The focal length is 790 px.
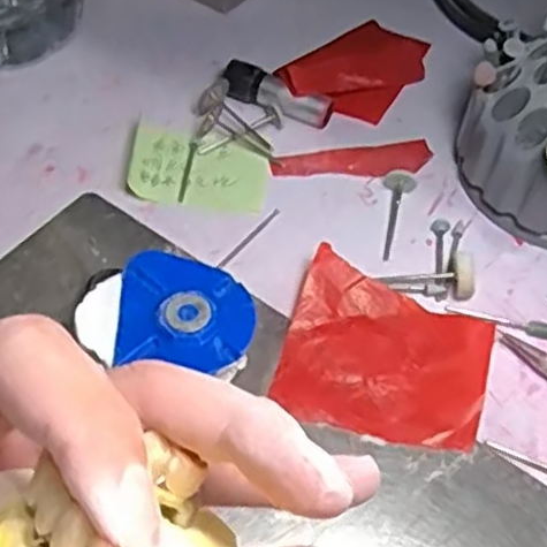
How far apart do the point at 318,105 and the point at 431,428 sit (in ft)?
0.579

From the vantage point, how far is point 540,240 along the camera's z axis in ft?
1.220

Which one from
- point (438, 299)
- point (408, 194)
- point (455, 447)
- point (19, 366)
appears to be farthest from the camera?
point (408, 194)

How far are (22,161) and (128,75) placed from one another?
81 mm

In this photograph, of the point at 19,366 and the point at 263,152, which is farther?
the point at 263,152

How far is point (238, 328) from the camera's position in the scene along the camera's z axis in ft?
0.994

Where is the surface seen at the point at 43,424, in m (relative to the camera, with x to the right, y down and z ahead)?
(-0.039, 0.025, 0.132)

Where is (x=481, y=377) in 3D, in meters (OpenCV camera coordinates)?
(0.083, 0.041, 0.318)

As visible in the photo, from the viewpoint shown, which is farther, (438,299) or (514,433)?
(438,299)

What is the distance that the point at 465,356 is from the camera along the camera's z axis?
0.325m

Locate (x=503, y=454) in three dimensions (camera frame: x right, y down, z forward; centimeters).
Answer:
(8.8, 6.9, 30.6)

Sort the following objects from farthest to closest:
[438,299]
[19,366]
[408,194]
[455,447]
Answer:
[408,194]
[438,299]
[455,447]
[19,366]

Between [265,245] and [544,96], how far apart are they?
137 mm

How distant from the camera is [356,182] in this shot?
1.282 feet

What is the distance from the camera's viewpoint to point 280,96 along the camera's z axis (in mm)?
407

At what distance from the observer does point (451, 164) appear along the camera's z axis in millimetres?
400

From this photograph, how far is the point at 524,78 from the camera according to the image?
351 millimetres

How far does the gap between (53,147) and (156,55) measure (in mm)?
88

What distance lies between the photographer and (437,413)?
0.314 metres

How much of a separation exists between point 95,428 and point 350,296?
0.216 m

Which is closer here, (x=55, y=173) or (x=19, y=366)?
(x=19, y=366)

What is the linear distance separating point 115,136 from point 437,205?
0.163m

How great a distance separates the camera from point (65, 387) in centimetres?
13.5
